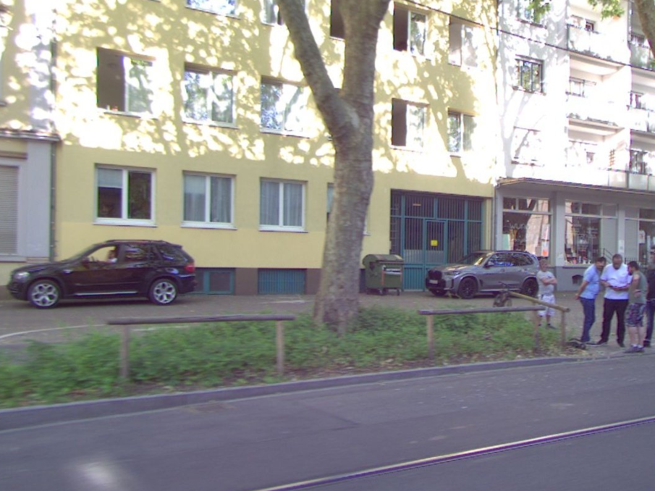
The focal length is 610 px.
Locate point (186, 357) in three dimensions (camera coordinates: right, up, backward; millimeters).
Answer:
(-1823, -1414, -8095)

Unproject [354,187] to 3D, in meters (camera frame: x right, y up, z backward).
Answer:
(0.50, 0.99, -10.87)

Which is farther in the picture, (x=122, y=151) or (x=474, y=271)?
(x=474, y=271)

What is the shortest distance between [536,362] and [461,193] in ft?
55.8

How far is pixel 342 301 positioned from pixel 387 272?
11493 mm

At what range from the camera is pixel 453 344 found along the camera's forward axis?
1022cm

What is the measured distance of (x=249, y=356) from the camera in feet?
27.1

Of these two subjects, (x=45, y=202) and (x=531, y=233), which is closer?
(x=45, y=202)

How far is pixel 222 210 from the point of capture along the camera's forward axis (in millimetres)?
21261

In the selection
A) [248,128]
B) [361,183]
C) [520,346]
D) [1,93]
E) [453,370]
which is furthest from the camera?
[248,128]

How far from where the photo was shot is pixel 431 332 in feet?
36.3

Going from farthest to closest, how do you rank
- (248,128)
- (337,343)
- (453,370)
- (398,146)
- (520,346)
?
(398,146), (248,128), (520,346), (337,343), (453,370)

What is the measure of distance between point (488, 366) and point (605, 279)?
3970mm

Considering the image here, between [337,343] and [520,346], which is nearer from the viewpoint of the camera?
[337,343]

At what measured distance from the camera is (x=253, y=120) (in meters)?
21.4

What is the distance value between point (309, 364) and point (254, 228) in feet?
43.4

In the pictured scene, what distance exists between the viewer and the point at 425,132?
2454cm

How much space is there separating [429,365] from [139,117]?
47.4ft

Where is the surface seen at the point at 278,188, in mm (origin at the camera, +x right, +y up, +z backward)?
(-1704, 1982, -22105)

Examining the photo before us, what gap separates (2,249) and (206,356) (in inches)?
534

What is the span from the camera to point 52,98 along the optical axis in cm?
1905

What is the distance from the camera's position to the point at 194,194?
20906 mm

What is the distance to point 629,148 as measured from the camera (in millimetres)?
31643
